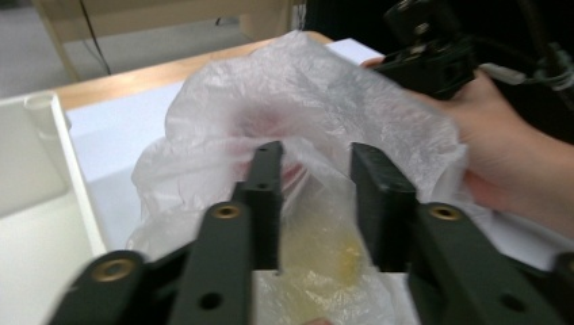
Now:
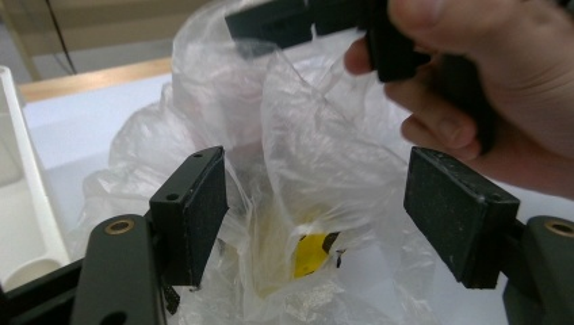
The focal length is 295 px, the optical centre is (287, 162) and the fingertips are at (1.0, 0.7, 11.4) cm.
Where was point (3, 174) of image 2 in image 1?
[50, 188]
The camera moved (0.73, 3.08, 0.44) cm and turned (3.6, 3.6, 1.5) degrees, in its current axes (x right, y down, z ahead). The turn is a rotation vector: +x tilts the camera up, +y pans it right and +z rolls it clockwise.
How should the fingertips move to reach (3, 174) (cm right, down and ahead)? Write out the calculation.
Same point in image 1: (50, 188)
Lens distortion: small
With the camera's turn undone = (50, 188) rotated by (-3.6, -3.6, -1.5) degrees = (17, 216)
Parallax in y = 216 - 174 = 42 px
Pixels from centre = 216 - 162 = 54 px
Depth = (focal length * move down - pixels from centre * move ahead) / parallax = (295 * 3.08 - 54 * 0.44) / 42 = (908.6 - 23.76) / 42 = 884.84 / 42 = 21.1 cm
Right of the camera ~ -20.5 cm
Down from the camera ~ 0.8 cm
Offset = (right, down, depth) - fingertips = (-20.5, 0.8, 21.1) - (1.0, 0.7, 11.4) = (-21.5, 0.1, 9.7) cm
Would closing now pinch that exact spot? no
